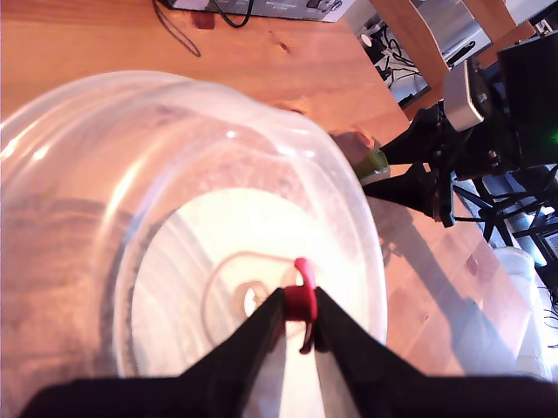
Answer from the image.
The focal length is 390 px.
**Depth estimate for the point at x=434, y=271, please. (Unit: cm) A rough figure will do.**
About 48 centimetres from the camera.

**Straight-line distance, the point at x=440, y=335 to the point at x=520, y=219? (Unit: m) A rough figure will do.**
My estimate is 2.97 metres.

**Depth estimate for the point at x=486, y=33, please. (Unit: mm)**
767 millimetres or so.

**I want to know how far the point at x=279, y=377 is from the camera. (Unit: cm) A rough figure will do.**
Maybe 11 centimetres.

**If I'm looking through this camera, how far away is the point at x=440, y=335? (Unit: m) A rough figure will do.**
Maybe 0.43 metres.

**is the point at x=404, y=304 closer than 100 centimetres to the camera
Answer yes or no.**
yes

